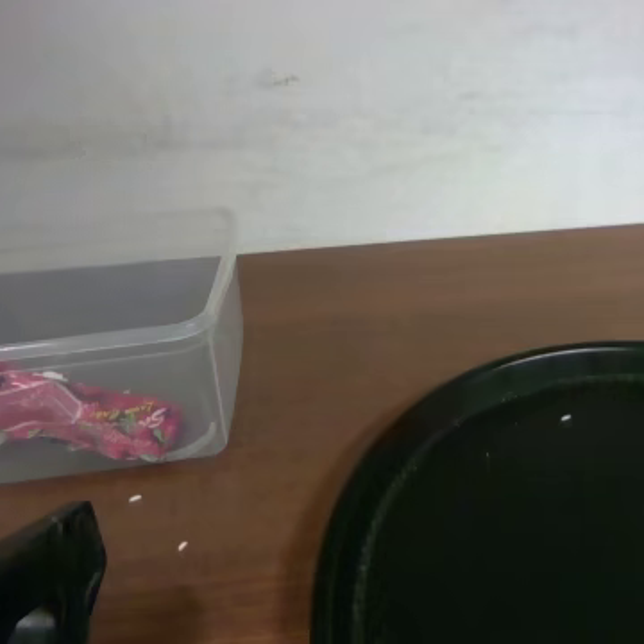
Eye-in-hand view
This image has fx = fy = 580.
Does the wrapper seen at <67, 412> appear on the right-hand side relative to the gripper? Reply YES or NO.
NO.
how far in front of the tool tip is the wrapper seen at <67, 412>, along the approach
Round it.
7 in.
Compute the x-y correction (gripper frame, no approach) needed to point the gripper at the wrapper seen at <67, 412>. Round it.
7 in to the left, 4 in down.
